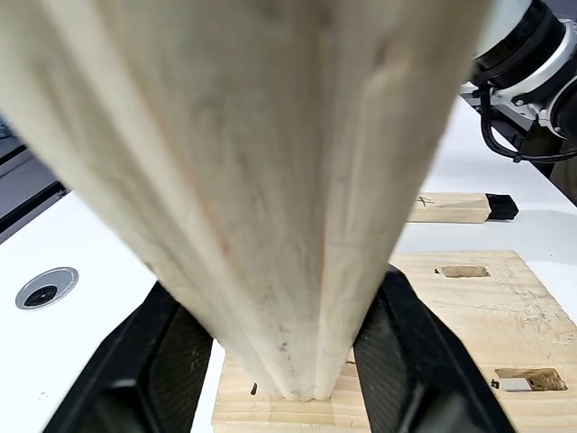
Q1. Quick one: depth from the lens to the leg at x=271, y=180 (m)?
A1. 0.039 m, roughly.

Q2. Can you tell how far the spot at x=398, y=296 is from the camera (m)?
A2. Its depth is about 0.064 m.

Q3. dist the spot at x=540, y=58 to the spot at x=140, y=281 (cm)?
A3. approx 39.7 cm

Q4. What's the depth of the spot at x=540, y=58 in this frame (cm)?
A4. It's roughly 20.5 cm from the lens.

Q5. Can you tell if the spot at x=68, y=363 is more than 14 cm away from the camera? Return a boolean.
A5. true

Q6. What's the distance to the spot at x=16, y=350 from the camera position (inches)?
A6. 9.1 in, roughly.

